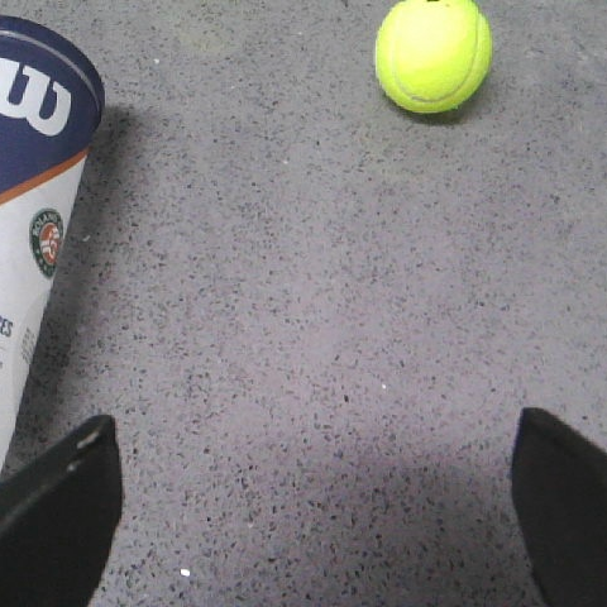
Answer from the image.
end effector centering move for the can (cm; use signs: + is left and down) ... [13.6, -5.2]
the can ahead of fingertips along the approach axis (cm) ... 18.3
